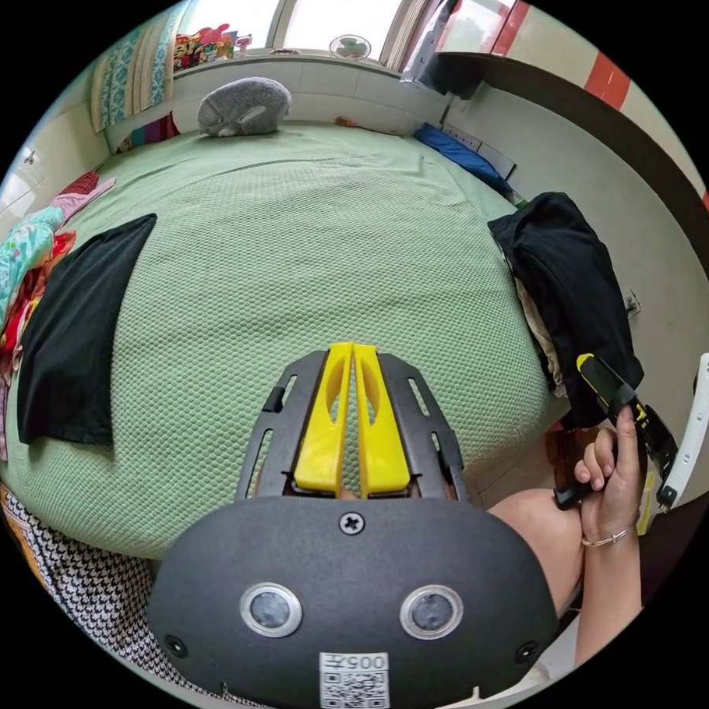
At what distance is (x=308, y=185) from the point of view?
38.9 centimetres

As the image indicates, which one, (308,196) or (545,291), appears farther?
(308,196)

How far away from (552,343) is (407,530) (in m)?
0.404

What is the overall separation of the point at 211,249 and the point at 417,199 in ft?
1.549

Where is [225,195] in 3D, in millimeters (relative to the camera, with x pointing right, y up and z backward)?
(-263, 324, -332)

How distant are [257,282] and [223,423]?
0.589 feet

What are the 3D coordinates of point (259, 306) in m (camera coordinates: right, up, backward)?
(-0.118, 0.059, -0.252)

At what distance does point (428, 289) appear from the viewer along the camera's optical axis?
31.6 centimetres

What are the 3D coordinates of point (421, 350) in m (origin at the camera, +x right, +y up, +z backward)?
(0.086, 0.006, -0.270)

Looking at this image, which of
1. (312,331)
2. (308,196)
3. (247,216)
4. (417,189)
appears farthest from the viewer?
(417,189)

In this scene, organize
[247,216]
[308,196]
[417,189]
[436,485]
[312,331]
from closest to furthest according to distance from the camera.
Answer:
[436,485] → [312,331] → [247,216] → [308,196] → [417,189]

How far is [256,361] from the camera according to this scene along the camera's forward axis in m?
0.226

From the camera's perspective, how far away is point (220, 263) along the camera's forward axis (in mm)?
265

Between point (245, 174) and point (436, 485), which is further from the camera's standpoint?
point (245, 174)

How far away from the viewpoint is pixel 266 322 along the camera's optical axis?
0.247 m

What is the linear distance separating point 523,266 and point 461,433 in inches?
12.23

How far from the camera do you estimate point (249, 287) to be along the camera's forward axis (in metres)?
0.259

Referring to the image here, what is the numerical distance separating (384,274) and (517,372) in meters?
0.259

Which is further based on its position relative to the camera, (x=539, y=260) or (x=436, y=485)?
(x=539, y=260)

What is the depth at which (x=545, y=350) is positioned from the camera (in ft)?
0.947

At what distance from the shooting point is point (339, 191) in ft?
1.310

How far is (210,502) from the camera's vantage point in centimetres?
16.1

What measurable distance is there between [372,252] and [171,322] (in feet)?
1.011
